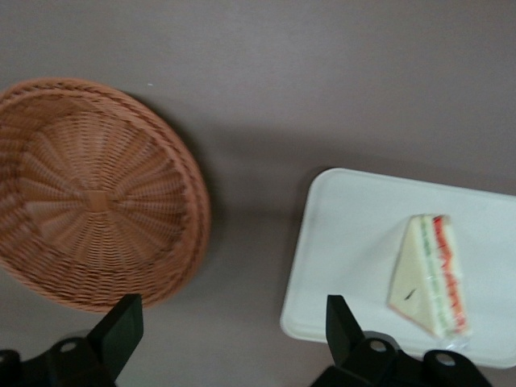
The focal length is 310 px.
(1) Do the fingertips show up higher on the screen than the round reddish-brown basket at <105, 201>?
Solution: no
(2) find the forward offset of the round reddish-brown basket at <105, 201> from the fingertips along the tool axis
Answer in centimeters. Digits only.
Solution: 24.3
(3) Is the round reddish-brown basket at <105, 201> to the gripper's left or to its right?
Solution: left
